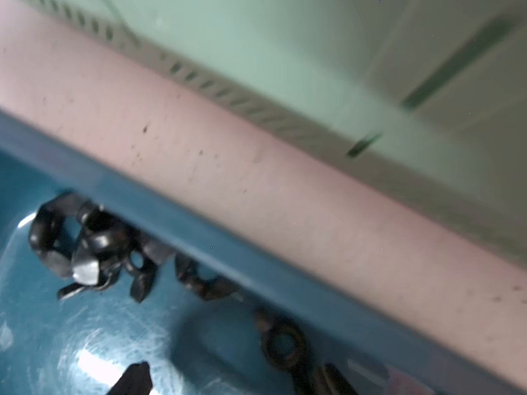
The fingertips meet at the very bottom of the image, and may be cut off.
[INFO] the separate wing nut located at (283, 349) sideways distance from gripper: Right: 1.7cm
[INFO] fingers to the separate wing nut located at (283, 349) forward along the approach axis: 1.1cm
